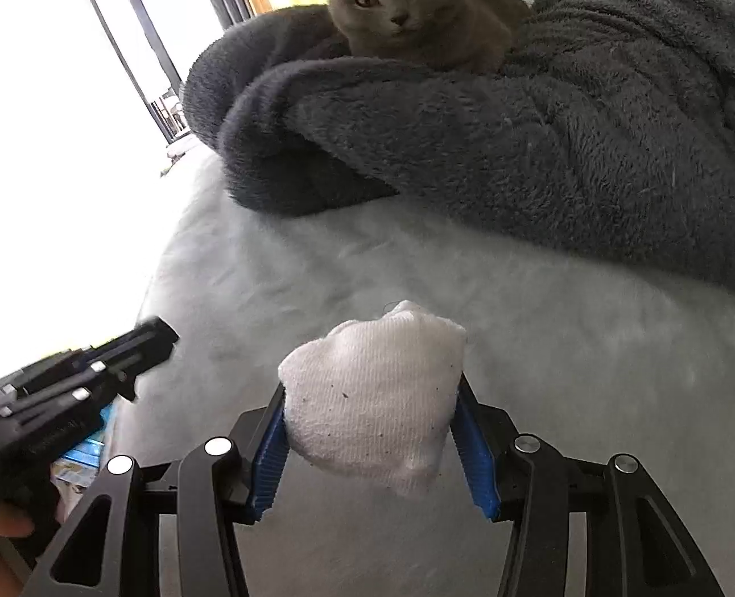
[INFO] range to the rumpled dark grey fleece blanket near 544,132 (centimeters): 17
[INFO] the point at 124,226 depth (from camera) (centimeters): 137
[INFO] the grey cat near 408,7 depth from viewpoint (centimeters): 18
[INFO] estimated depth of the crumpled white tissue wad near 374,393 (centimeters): 9
